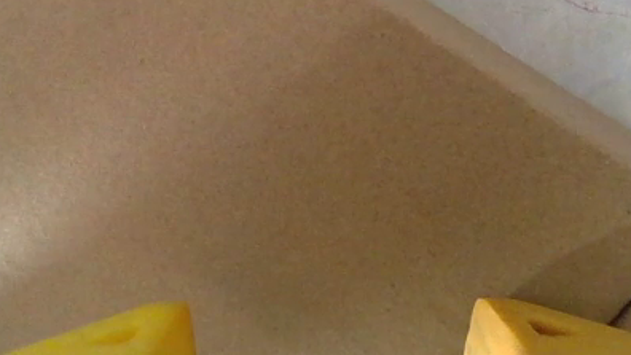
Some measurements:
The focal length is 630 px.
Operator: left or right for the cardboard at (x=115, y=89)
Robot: For the cardboard at (x=115, y=89), it's left.
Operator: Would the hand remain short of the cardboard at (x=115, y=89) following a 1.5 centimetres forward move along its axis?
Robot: Yes.
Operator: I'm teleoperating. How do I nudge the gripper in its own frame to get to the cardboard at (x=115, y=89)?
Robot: Shift 3.8 centimetres to the left, 2.5 centimetres up and 3.3 centimetres forward.
